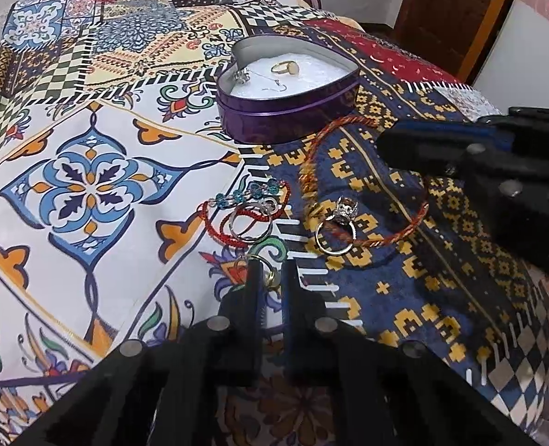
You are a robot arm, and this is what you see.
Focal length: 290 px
<question>So how far is the point at (x=382, y=157) from the point at (x=312, y=311) in m?</question>
<answer>0.077 meters</answer>
<question>Tell which is farther away: the point at (x=309, y=133) or the point at (x=421, y=43).</question>
<answer>the point at (x=421, y=43)</answer>
<question>Quick one: depth of the point at (x=198, y=362) in m?</question>
<answer>0.066 meters</answer>
<question>What's the camera's distance to the point at (x=372, y=380) in m?</question>
<answer>0.060 meters</answer>
<question>Could you figure out which of the point at (x=66, y=338) and the point at (x=382, y=157) is farther away?</question>
<answer>the point at (x=382, y=157)</answer>
